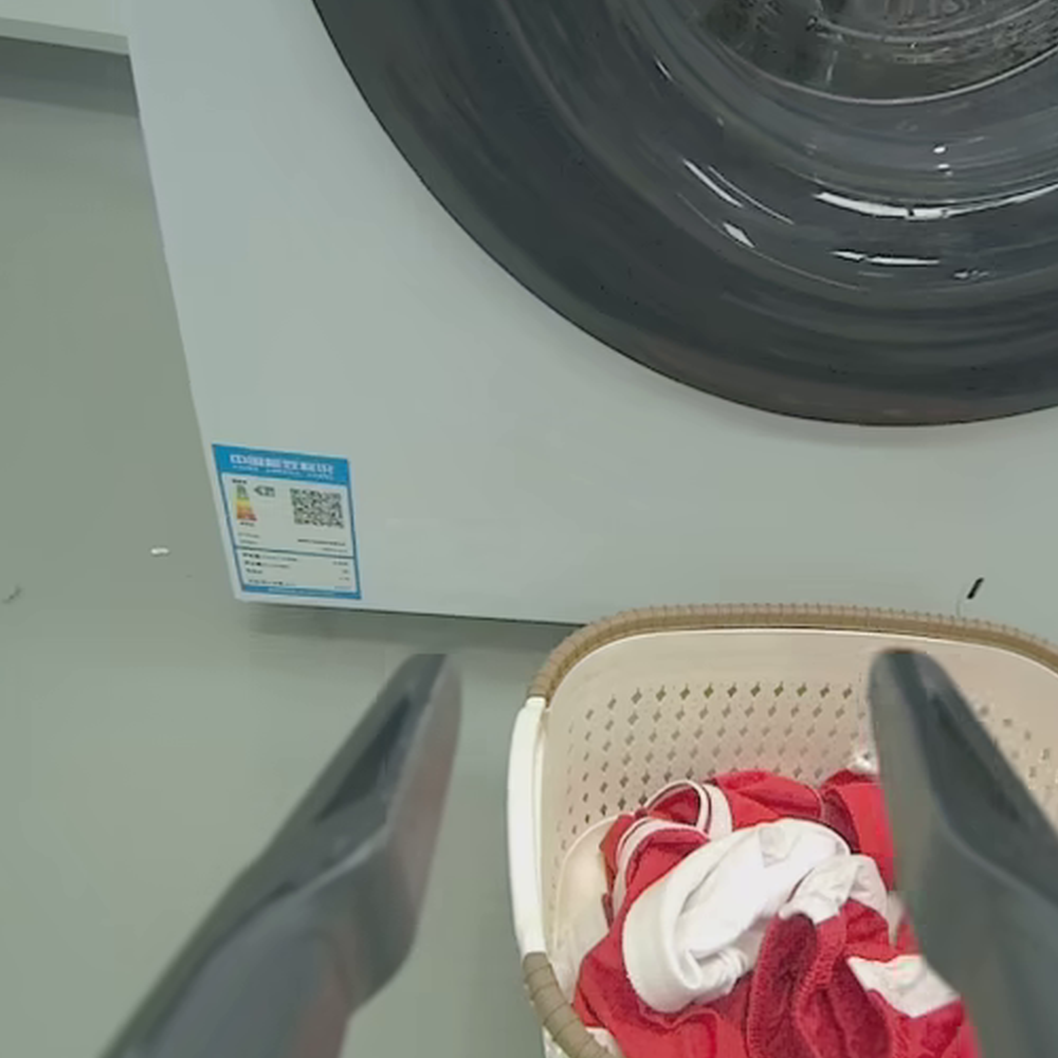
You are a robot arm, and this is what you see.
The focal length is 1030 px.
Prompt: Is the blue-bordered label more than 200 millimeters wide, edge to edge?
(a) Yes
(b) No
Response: (b) No

